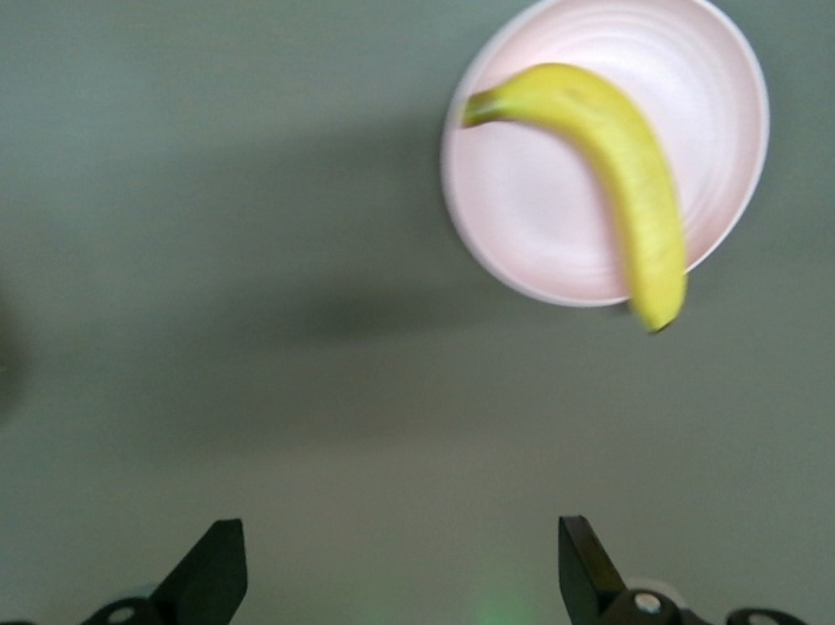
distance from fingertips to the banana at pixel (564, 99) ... 26.1 centimetres
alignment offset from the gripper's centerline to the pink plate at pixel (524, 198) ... right 7.3 centimetres; up 12.8 centimetres
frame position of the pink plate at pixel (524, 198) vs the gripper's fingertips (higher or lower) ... higher
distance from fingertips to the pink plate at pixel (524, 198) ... 26.5 centimetres
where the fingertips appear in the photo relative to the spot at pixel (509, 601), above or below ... above
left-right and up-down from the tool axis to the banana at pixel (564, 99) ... right 8.7 centimetres; up 17.8 centimetres
